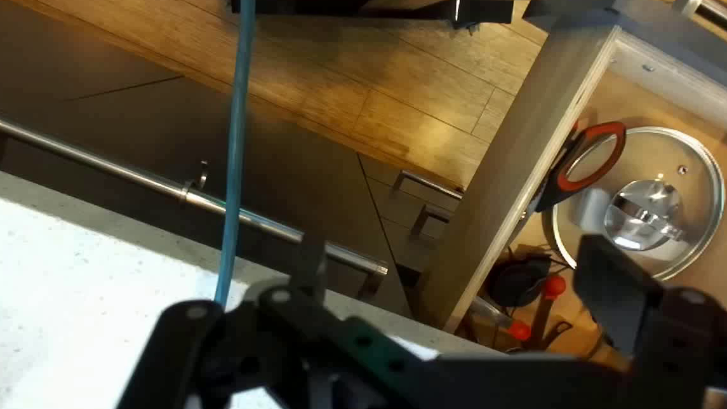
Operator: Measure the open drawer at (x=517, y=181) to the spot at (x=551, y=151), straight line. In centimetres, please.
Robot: 3.8
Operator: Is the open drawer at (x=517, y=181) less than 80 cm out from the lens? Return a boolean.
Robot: True
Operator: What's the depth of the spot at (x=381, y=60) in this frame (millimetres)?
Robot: 1157
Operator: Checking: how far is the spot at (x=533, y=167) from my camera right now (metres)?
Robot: 0.389
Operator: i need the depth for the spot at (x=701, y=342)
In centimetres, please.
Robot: 9.3
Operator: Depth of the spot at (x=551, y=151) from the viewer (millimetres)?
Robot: 382
